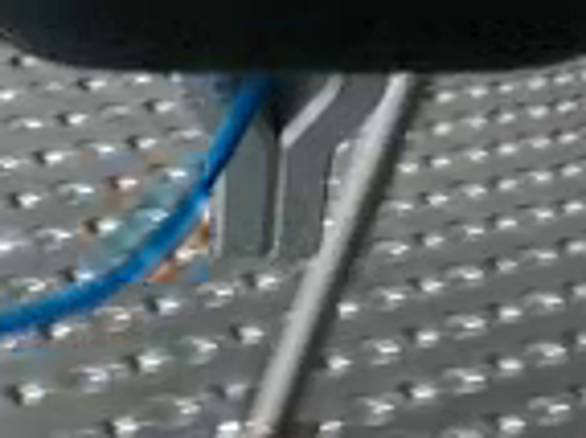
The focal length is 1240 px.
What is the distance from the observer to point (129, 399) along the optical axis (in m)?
0.258

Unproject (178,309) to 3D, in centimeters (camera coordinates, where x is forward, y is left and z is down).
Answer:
(28.5, 2.6, 2.1)

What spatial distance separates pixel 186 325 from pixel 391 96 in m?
0.095

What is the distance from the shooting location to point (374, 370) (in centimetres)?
28.9

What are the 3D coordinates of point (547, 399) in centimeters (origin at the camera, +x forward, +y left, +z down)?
(30.0, -5.8, 4.2)

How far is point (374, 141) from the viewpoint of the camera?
211mm

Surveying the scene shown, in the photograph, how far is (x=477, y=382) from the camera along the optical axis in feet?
0.980

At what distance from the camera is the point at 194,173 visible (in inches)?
12.95

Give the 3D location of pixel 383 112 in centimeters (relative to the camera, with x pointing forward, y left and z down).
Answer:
(20.8, -1.5, -1.8)

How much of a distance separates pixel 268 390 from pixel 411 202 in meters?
0.113

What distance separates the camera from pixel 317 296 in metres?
0.232

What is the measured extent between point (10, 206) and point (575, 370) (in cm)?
14.2

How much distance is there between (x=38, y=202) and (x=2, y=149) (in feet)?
0.070

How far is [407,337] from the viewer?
0.303 metres

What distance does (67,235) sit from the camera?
0.293m

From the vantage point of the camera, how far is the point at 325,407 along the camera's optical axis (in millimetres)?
275
